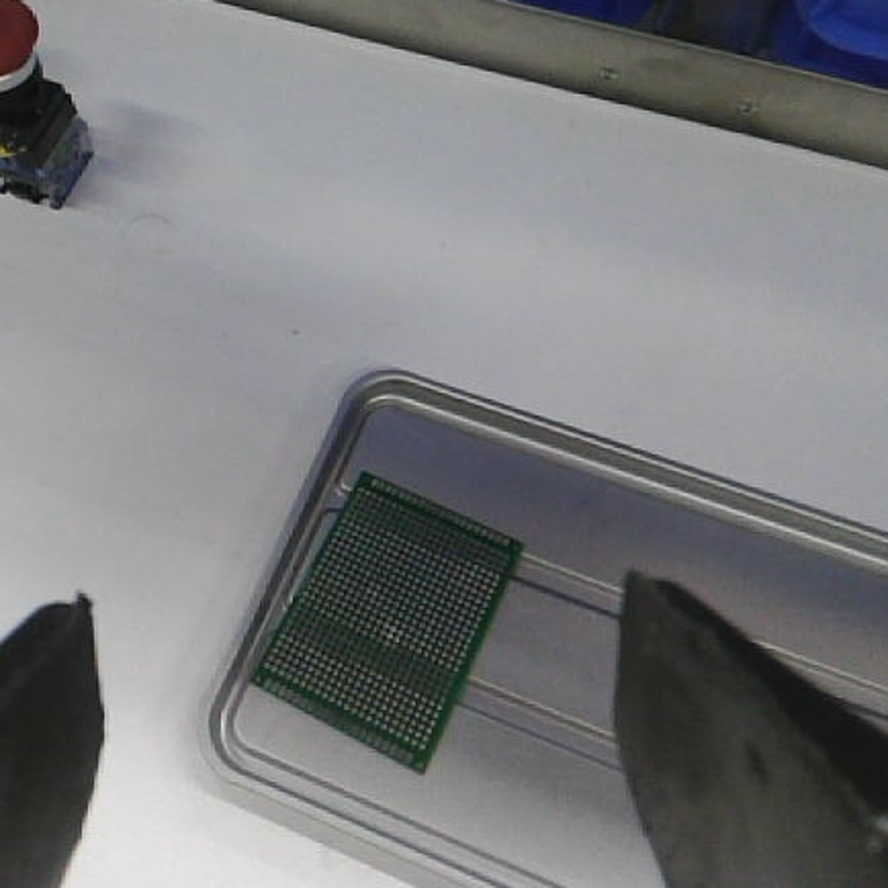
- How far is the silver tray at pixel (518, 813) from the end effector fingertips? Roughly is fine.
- 205 mm
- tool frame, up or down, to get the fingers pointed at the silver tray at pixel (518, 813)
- down
